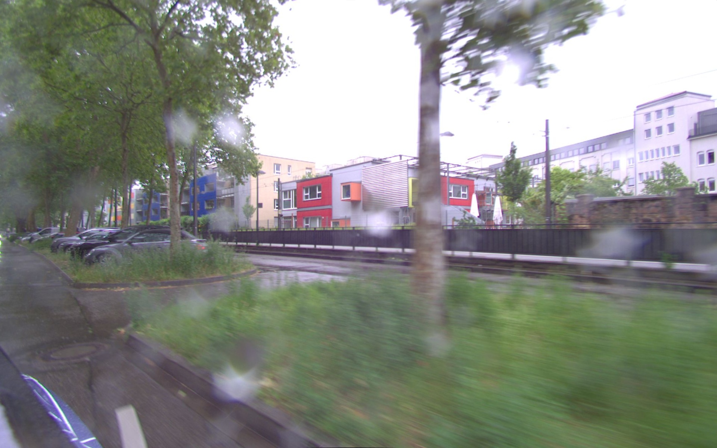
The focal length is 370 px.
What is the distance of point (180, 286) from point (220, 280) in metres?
1.07

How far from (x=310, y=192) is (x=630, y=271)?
37.6m

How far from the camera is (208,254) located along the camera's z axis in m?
10.9

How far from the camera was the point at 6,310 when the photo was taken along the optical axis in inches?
283

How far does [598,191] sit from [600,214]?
5.86 m

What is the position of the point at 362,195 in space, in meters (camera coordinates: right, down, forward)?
(0.90, -2.58, 36.94)

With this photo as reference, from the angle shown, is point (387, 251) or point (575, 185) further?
point (575, 185)

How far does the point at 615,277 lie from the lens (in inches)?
342

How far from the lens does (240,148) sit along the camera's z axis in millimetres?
35612

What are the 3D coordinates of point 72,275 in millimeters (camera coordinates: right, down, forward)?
(-8643, 1576, 11488)

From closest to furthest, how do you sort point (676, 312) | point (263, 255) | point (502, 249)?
point (676, 312) → point (502, 249) → point (263, 255)

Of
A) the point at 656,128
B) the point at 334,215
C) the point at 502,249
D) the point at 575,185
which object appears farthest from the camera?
the point at 656,128

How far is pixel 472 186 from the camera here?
45043 mm

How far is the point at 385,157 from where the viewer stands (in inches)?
1355

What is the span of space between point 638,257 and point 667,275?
0.68 metres

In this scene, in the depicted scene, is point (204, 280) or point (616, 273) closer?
point (616, 273)

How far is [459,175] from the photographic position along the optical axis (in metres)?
43.9

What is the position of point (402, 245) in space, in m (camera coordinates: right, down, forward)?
(1.92, 0.85, 14.41)

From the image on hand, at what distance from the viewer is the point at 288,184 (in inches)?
1998

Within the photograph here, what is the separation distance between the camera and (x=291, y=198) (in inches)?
2083

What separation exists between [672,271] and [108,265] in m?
14.0

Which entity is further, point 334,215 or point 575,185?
point 334,215

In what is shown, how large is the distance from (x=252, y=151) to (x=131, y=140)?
49.8ft
